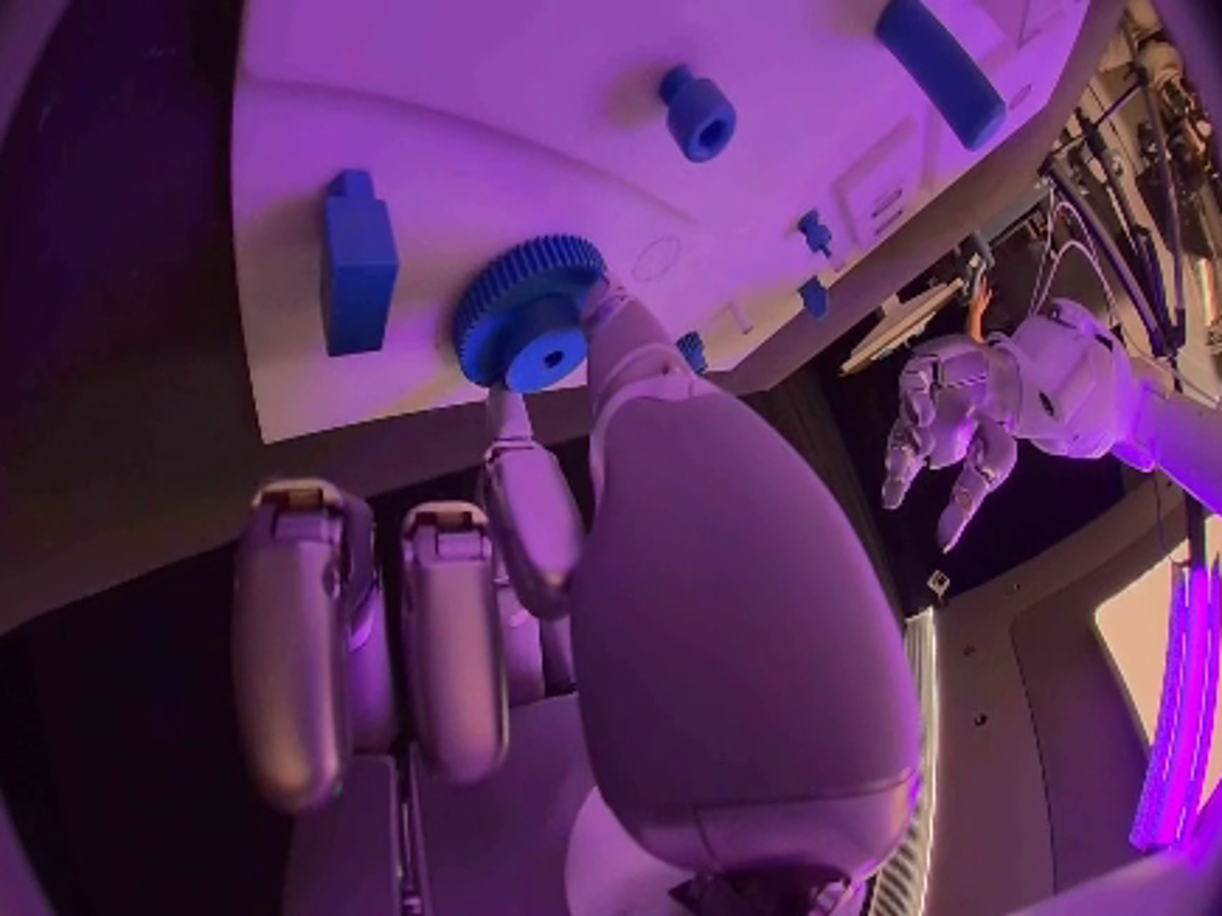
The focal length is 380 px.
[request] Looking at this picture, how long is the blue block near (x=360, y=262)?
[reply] About 31 mm.
